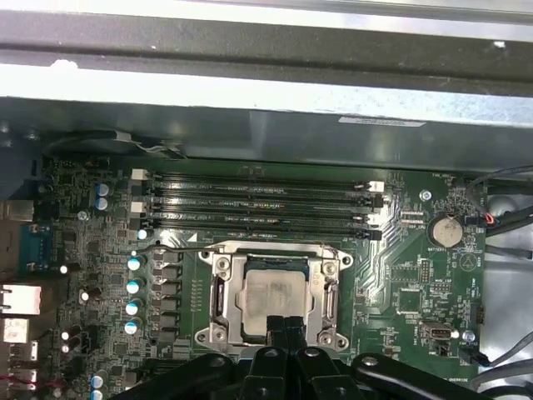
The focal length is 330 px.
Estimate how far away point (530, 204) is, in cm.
23.9
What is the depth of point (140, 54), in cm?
7.0
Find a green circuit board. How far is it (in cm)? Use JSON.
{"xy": [405, 281], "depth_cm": 22.3}
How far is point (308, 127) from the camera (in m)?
0.13
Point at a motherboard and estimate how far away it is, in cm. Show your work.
Pixel: (169, 258)
Opposite edges: (19, 279), (482, 269)
Span in the image = √((482 − 19)² + (279 − 269)²) = 463 px
True span ≈ 29.7 cm
Depth = focal length × true span ÷ span in the image = 330 × 29.7 ÷ 463 = 21.2 cm
